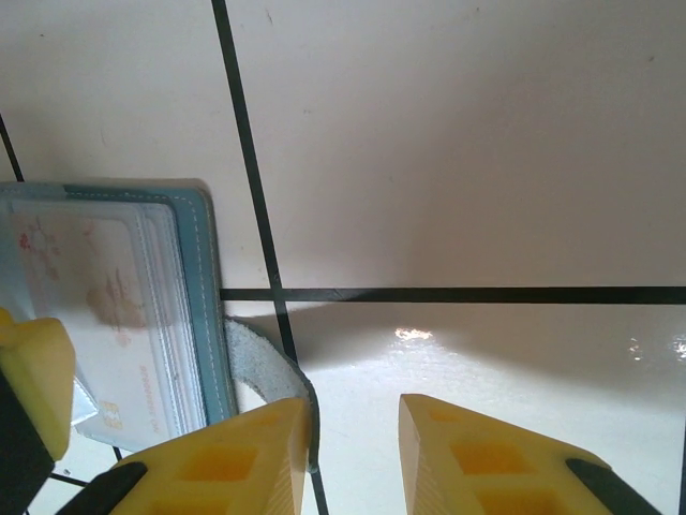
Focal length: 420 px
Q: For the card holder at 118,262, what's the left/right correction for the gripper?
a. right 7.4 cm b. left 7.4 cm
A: b
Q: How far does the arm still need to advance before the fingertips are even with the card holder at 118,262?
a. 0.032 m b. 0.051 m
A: b
